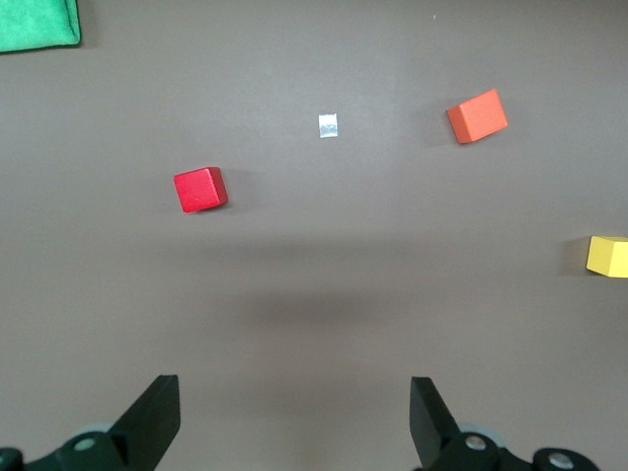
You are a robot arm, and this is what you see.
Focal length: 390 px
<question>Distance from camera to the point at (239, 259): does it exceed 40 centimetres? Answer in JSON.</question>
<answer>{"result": true}</answer>
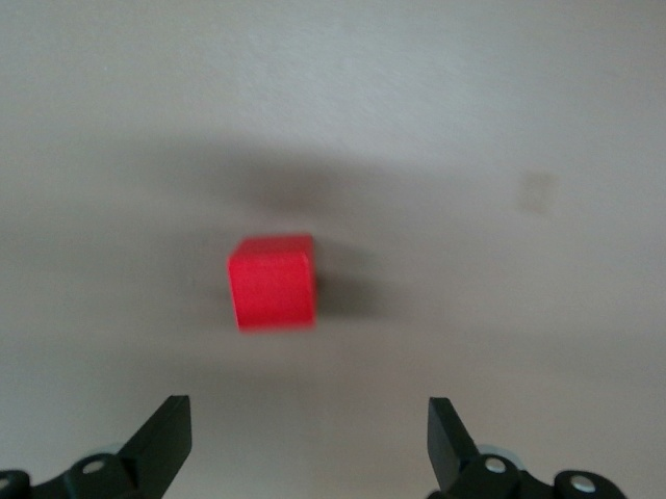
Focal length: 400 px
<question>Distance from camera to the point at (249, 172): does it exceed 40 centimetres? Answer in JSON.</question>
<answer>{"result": false}</answer>
